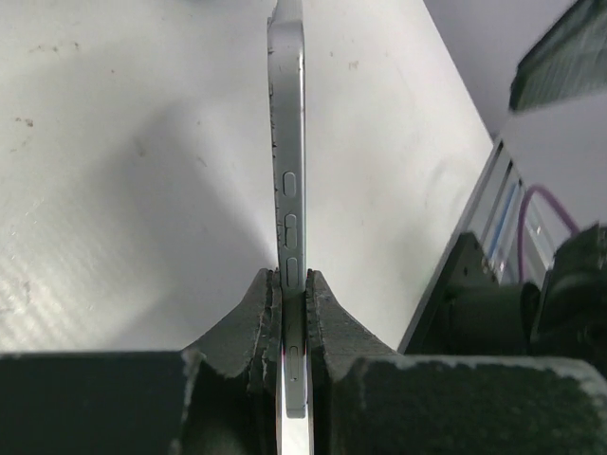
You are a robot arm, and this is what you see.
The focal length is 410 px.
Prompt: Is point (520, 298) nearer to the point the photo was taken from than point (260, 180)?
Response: No

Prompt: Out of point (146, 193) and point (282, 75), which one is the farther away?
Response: point (146, 193)

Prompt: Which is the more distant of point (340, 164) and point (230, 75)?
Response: point (340, 164)

